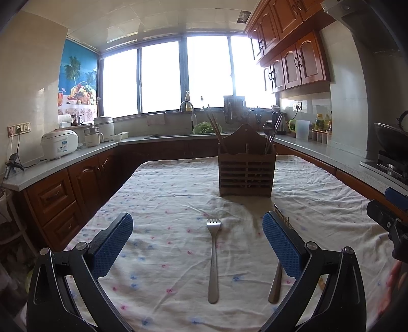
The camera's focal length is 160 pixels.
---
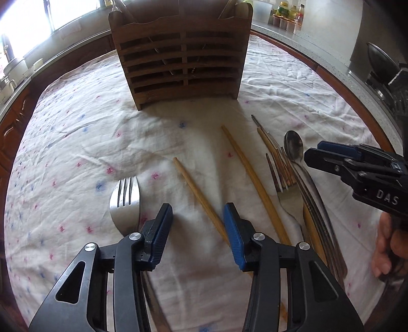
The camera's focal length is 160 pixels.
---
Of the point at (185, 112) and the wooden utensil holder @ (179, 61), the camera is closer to the wooden utensil holder @ (179, 61).
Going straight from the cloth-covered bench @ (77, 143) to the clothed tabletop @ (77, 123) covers 0.05 m.
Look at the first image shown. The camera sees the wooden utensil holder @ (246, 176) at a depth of 0.38 m.
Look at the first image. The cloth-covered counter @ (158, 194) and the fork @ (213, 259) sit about 0.27 m from each other.
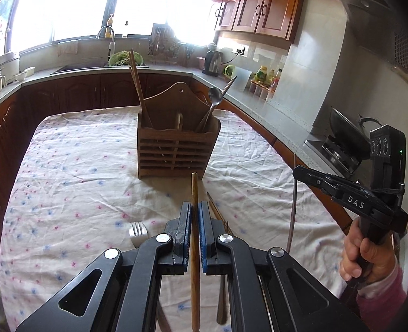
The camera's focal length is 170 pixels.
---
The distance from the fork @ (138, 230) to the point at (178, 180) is 0.14 m.
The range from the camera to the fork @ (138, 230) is 0.23 m.
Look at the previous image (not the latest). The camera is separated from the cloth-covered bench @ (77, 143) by 0.16 m.
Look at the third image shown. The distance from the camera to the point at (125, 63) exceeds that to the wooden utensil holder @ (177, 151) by 0.79 m.
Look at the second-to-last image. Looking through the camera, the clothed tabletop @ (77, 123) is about 0.19 m away.
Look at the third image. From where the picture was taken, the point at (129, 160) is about 0.35 m away.
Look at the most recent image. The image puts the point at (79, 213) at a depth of 0.22 m.
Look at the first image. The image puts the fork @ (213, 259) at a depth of 0.21 m.
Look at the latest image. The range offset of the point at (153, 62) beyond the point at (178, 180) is 0.97 m.
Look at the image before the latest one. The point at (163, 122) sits 0.17 m from the camera.
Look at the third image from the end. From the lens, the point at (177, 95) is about 1.98 m away.
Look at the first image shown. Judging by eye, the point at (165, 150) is 1.44 m from the camera.
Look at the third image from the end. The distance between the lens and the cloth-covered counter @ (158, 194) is 0.44 m.
